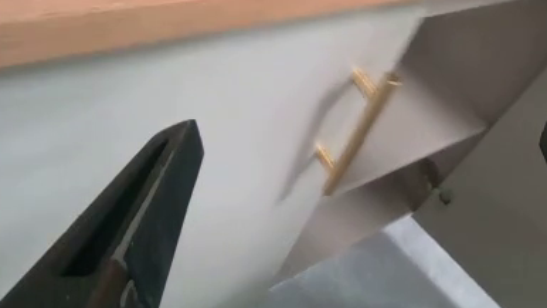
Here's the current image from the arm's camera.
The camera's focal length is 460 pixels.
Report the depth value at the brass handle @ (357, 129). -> 0.347 m
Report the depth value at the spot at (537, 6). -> 0.585 m
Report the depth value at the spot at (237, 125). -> 0.298 m
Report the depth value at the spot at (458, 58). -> 0.728 m
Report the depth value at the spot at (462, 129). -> 0.703 m
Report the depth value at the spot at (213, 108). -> 0.270 m
